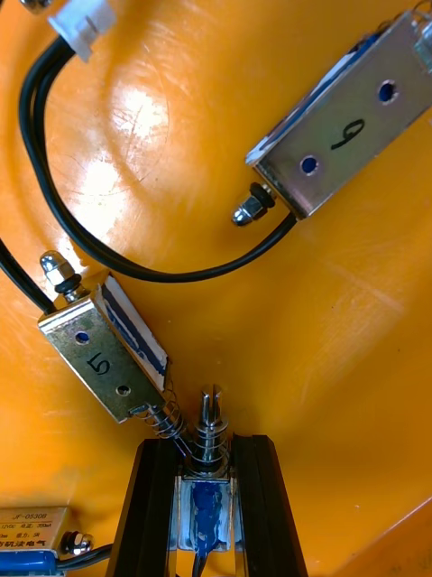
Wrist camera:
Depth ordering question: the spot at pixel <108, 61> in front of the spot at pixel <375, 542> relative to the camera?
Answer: yes
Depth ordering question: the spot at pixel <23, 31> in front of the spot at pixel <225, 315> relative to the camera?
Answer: yes
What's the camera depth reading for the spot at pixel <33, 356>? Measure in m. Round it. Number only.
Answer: 0.09
